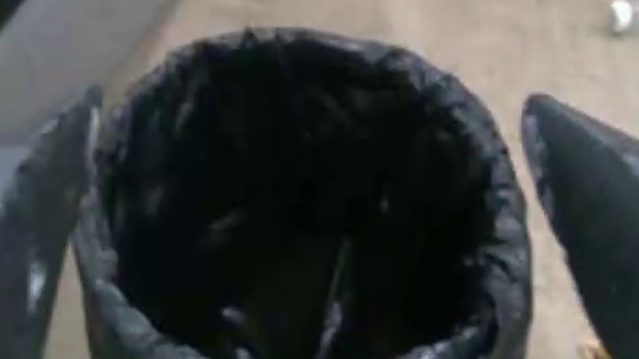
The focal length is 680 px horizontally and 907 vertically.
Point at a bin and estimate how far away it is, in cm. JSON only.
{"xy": [300, 274], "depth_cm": 55.4}
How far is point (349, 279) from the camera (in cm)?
53.9
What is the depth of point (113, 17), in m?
0.870
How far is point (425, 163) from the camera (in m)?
0.462
